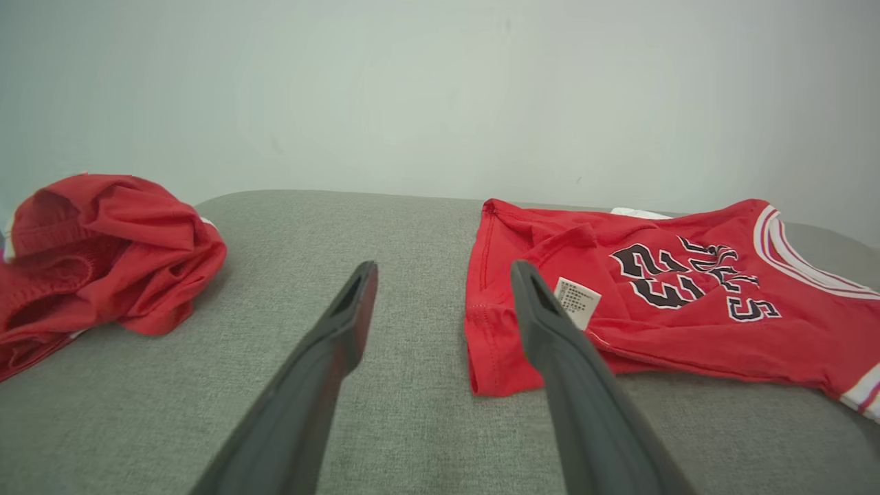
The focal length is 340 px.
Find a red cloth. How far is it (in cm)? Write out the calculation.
Pixel: (114, 255)
Edges: (74, 176), (114, 319)
Size in the image = √((114 − 74)² + (319 − 176)²) = 148 px
True size ≈ 9.6 cm
Depth = focal length × true size / size in the image = 340 × 9.6 / 148 = 22.1 cm
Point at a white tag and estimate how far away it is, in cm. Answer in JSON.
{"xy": [579, 300], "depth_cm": 19.6}
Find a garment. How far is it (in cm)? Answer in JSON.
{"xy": [719, 308], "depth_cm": 25.8}
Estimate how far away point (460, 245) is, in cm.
33.8
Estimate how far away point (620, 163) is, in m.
0.626
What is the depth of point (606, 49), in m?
0.542
